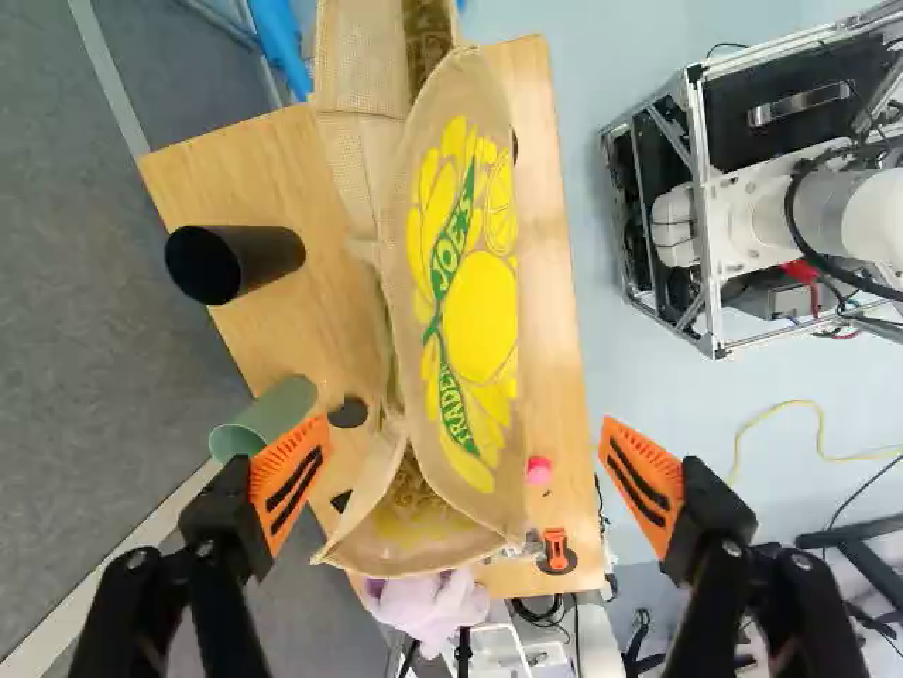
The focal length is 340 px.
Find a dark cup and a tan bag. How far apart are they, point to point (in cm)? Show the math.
Dark cup: pixel (215, 262), depth ≈ 43.6 cm
Tan bag: pixel (469, 500), depth ≈ 30.4 cm
Offset across the image ≈ 41.3 cm
Depth offset = 43.6 − 30.4 = 13.2 cm
Distance = √(offset across the image² + depth offset²) = √(41.3² + 13.2²) = 43.4 cm
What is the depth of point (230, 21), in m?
0.78
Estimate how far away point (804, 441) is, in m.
1.40
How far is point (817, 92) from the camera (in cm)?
54.0
